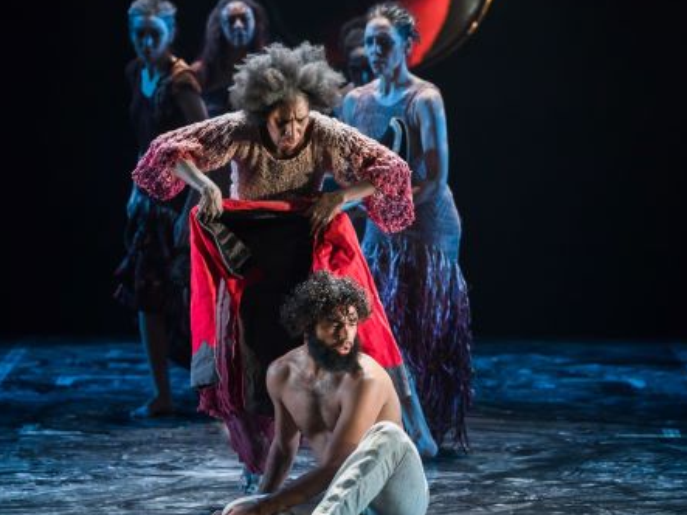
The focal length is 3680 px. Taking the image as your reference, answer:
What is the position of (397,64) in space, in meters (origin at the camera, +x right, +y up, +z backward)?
(0.20, 0.70, -13.29)

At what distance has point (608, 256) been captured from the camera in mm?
20518

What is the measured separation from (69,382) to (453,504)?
6025 millimetres

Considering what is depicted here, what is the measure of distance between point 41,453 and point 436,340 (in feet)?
4.98

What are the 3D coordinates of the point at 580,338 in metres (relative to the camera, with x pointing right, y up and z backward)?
(1.33, -0.46, -20.61)

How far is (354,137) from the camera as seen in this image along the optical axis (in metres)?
11.4

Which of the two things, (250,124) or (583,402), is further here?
(583,402)

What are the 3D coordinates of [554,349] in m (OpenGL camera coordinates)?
(1.13, -0.49, -19.72)

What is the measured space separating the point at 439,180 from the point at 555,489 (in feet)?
5.42

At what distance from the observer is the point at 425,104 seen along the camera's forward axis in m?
13.2

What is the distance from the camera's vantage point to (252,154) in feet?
37.2

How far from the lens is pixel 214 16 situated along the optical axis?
15.7 m

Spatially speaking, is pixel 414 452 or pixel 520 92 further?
pixel 520 92

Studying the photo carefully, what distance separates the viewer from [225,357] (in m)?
11.4

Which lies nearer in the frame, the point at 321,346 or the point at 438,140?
the point at 321,346

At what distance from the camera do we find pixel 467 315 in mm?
13743

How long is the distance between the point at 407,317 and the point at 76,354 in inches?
237

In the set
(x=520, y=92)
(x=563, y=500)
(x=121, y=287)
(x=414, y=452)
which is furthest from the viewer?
(x=520, y=92)

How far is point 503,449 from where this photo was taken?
13789 mm

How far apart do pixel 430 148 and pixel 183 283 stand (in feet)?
7.22

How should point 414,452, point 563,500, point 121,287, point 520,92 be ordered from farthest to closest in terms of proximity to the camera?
point 520,92
point 121,287
point 563,500
point 414,452

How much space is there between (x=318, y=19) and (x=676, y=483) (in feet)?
22.3

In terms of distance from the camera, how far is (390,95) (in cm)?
1341
